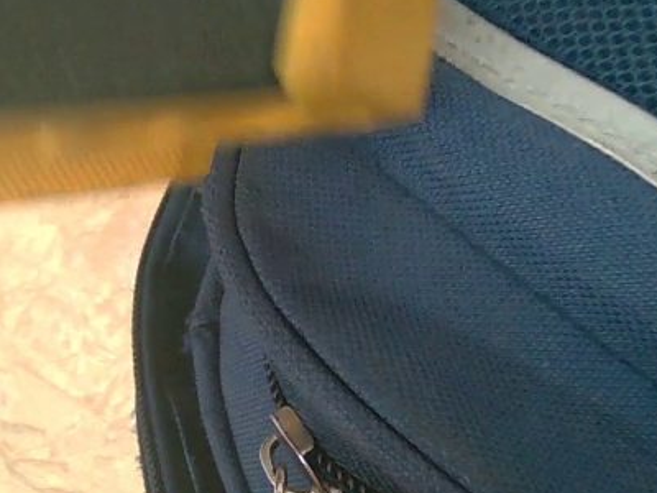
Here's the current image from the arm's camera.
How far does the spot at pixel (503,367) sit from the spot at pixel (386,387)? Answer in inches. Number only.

0.6

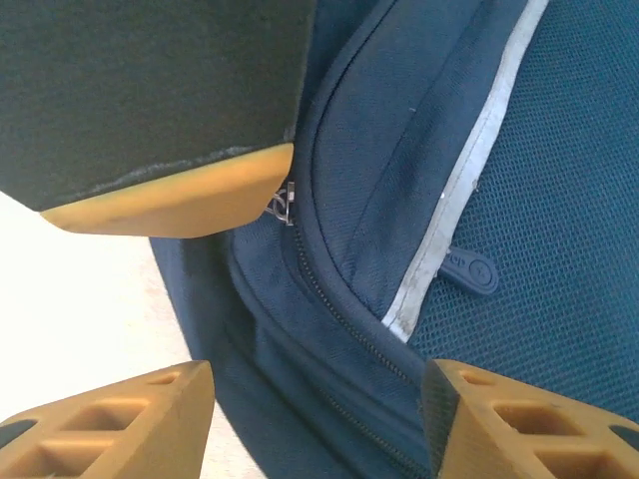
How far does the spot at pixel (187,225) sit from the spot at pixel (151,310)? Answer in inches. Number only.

4.6

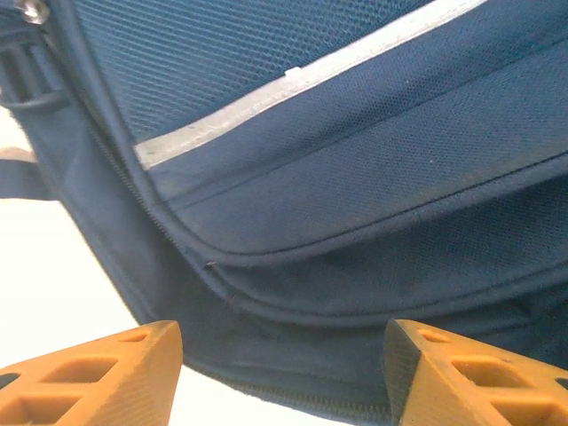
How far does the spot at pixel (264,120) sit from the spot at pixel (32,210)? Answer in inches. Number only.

7.3

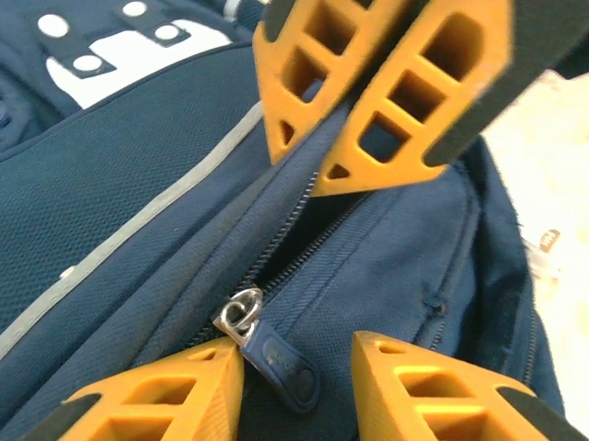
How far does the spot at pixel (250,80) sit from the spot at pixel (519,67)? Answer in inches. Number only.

4.1

